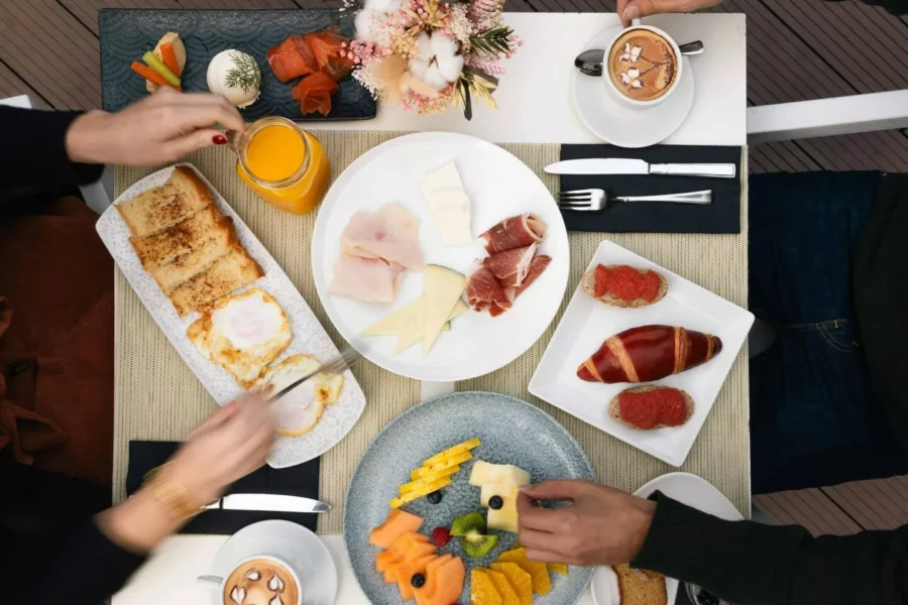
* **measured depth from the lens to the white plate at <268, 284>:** 1.131 metres
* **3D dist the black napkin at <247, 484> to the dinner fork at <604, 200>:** 0.531 metres
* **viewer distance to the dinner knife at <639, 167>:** 1.118 metres
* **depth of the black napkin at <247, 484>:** 1.121 metres
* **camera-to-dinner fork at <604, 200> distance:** 1.118 metres
